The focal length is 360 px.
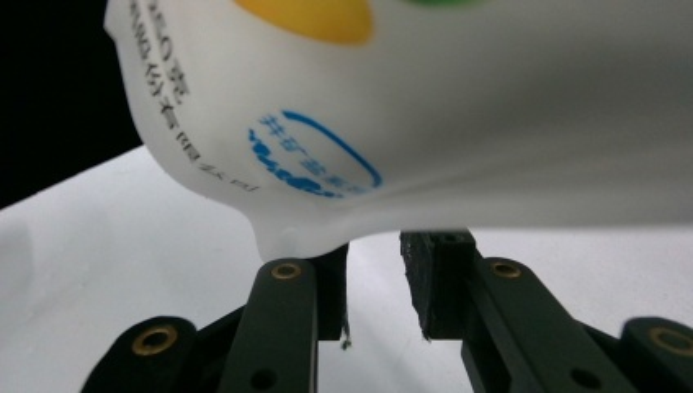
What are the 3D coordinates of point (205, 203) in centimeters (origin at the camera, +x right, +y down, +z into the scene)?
(-9.5, 0.5, 23.9)

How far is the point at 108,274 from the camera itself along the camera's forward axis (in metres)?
0.204

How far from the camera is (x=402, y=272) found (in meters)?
0.167

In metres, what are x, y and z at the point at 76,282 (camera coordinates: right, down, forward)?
(-0.156, 0.050, 0.204)

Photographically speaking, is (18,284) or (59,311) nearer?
(59,311)

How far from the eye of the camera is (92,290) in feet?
0.645

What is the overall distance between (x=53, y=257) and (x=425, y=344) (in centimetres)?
23.5

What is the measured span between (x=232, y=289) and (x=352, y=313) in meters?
0.064

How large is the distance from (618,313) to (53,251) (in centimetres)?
31.1

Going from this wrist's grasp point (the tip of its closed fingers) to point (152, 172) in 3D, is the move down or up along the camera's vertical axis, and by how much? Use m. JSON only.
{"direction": "up", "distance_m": 0.025}

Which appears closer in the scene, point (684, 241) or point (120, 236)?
point (684, 241)

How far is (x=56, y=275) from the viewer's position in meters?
0.212

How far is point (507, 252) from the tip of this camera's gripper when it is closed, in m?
0.086

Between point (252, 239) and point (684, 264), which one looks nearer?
point (684, 264)

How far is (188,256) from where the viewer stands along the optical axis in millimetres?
203

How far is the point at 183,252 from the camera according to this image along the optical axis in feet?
0.677

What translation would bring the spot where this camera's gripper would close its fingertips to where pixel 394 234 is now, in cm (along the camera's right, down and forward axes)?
(1.7, 1.4, 7.3)

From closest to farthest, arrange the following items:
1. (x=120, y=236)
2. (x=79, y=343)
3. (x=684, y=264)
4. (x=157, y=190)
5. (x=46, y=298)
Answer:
(x=684, y=264)
(x=79, y=343)
(x=46, y=298)
(x=120, y=236)
(x=157, y=190)

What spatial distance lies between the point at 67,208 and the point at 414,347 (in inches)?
10.84

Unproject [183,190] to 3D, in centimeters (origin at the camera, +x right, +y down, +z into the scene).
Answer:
(-11.7, -0.4, 25.7)

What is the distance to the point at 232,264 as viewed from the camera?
0.191 m

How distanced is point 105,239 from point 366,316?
184 millimetres

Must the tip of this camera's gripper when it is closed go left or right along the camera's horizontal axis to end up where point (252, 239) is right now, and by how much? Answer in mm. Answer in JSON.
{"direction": "left", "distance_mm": 62}

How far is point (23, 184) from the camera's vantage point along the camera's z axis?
1.039 feet

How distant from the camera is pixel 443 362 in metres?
0.133

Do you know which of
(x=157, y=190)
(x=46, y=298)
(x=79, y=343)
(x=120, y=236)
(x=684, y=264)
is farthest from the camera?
(x=157, y=190)

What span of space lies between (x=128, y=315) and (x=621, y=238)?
238 millimetres
